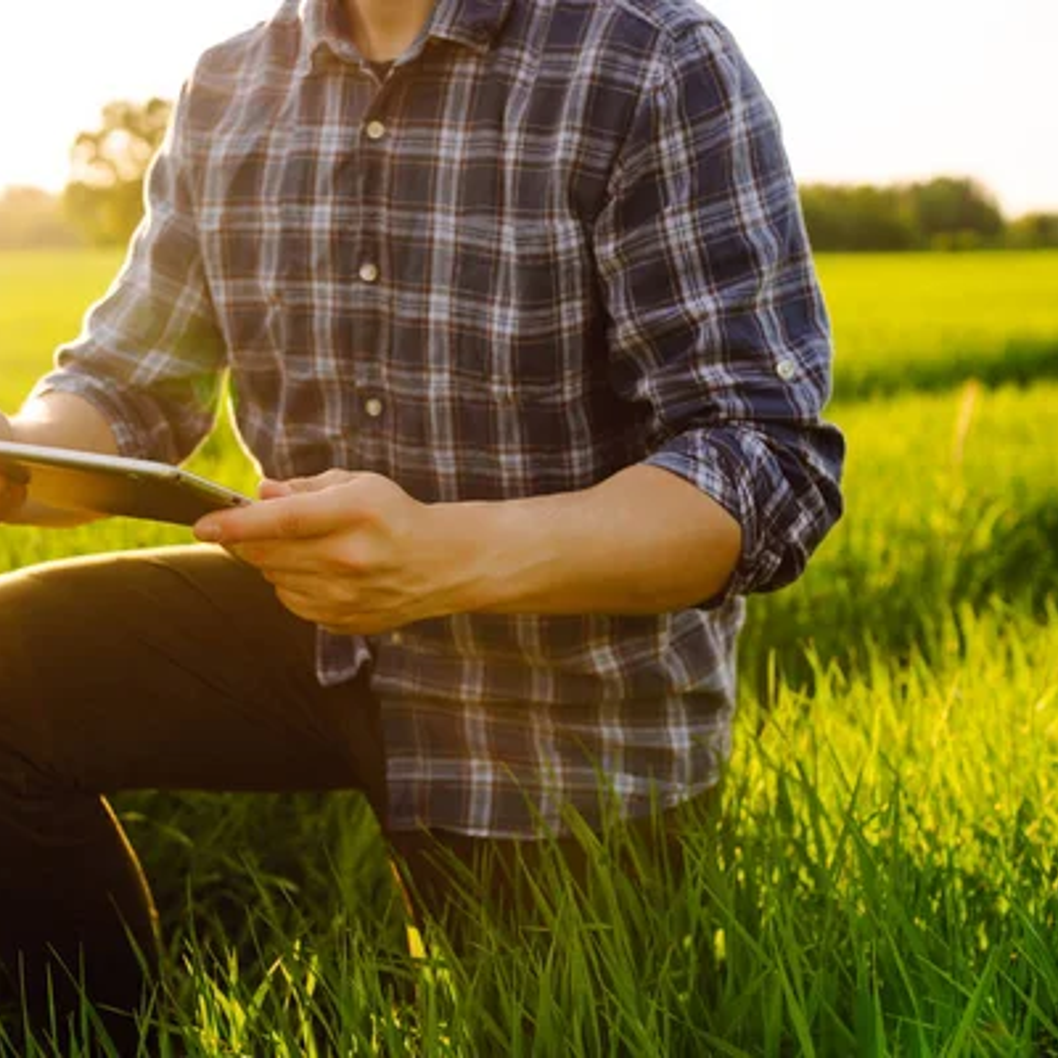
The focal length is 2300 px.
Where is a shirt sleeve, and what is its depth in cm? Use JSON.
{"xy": [723, 310], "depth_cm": 148.0}
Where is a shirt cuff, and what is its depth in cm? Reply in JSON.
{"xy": [733, 490], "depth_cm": 143.1}
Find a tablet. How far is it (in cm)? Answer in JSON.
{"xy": [78, 477], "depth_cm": 138.4}
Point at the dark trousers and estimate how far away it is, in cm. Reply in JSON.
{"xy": [122, 723], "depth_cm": 162.8}
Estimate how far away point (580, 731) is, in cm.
161.6
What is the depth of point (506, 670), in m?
1.625
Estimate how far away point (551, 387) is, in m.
1.590
